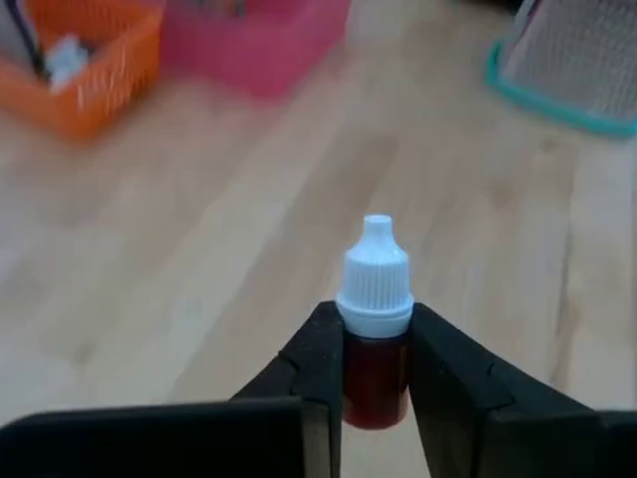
the orange basket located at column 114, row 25 left or right of hand: left
the orange basket approach depth from the jaw tips: 0.276 m
Image vertical correction to aim the gripper at the orange basket: up
offset to the small bottle, gripper frame: left 0.002 m, up 0.013 m and back 0.015 m
